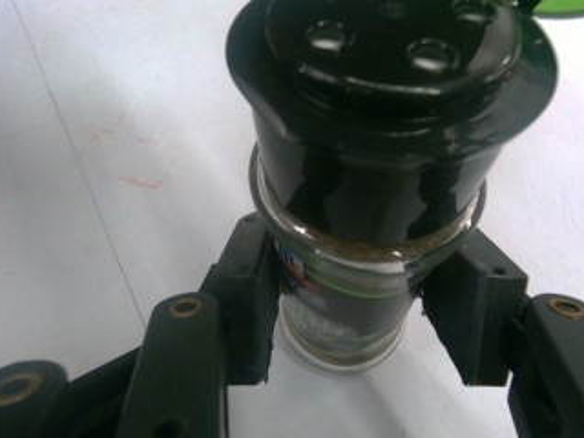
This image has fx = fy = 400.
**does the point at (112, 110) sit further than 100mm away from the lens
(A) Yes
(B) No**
(A)

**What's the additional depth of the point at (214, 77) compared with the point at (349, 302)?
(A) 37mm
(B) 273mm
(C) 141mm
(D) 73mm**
(C)

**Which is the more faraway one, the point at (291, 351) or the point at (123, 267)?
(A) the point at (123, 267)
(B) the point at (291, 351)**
(A)

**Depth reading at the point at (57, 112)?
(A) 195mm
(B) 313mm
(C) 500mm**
(A)

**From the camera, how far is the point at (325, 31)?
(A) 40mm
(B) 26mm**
(A)

